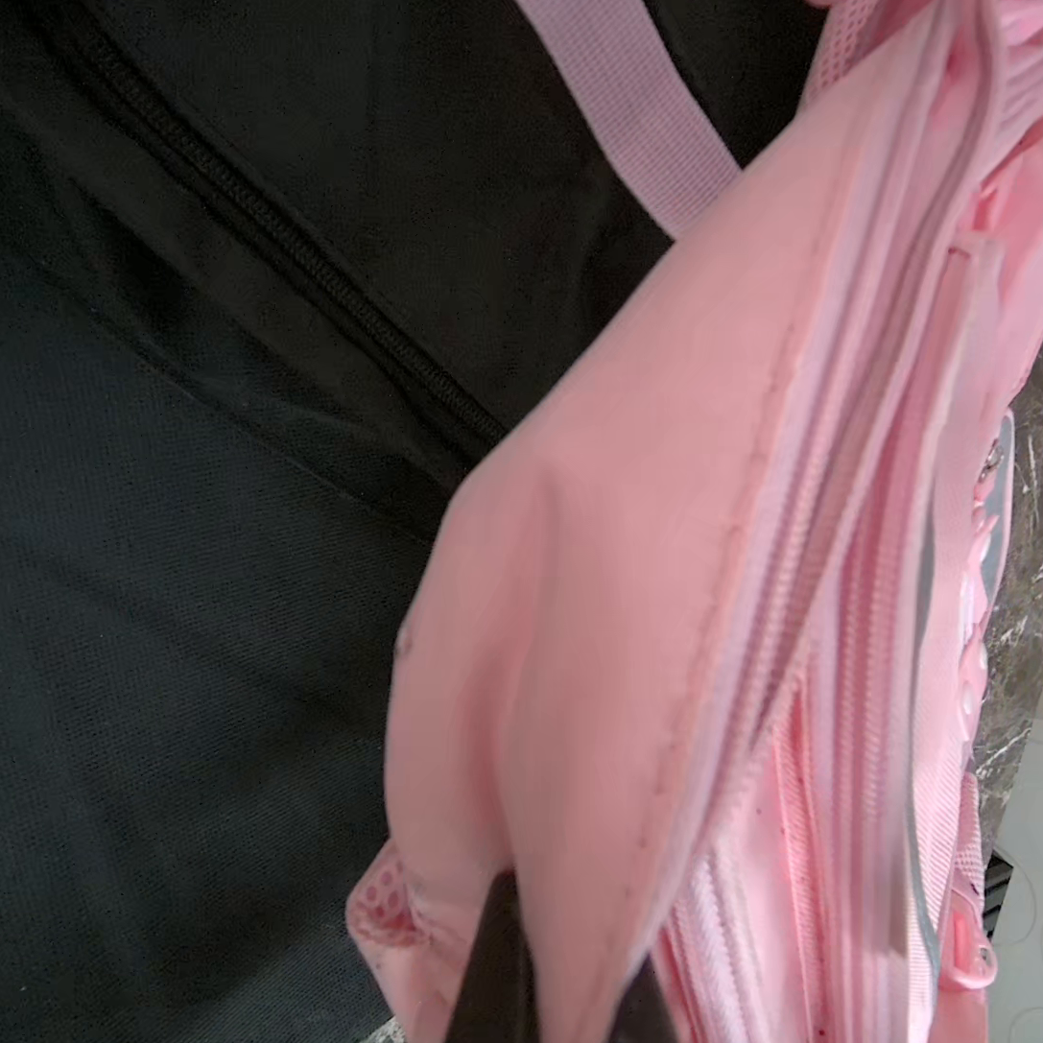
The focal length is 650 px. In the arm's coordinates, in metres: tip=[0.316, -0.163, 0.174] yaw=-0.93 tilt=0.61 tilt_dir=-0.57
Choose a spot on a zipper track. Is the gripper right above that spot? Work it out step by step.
Zipper track: pixel (87, 48)
Going straight down, the gripper lands at: (347, 636)
Offset right in the image ≈ -0.041 m
Offset up in the image ≈ 0.126 m
Image right, in the arm's axes = (cos(yaw), sin(yaw)) = (cos(-0.93), sin(-0.93)) = (0.598, -0.802)
Image up, in the arm's axes = (-sin(yaw), cos(yaw)) = (0.802, 0.598)
Move = offset right × image right + offset up × image up = -0.041 × (0.598, -0.802) + 0.126 × (0.802, 0.598) = (0.077, 0.108) m
Target = tip + move = (0.316, -0.163) + (0.077, 0.108) = (0.393, -0.055) m
Length of the move = √(0.077² + 0.108²) = 0.133 m
Lined up (within 0.02 m)? 0.133 ≥ 0.02, so no
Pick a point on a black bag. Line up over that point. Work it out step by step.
Black bag: pixel (126, 264)
Going straight down, the gripper lands at: (347, 636)
Offset right in the image ≈ -0.040 m
Offset up in the image ≈ 0.091 m
Image right, in the arm's axes = (cos(yaw), sin(yaw)) = (cos(-0.93), sin(-0.93)) = (0.598, -0.802)
Image up, in the arm's axes = (-sin(yaw), cos(yaw)) = (0.802, 0.598)
Move = offset right × image right + offset up × image up = -0.040 × (0.598, -0.802) + 0.091 × (0.802, 0.598) = (0.049, 0.086) m
Target = tip + move = (0.316, -0.163) + (0.049, 0.086) = (0.365, -0.077) m
Length of the move = √(0.049² + 0.086²) = 0.099 m
Lined up already (within 0.02 m)? 0.099 ≥ 0.02, so no
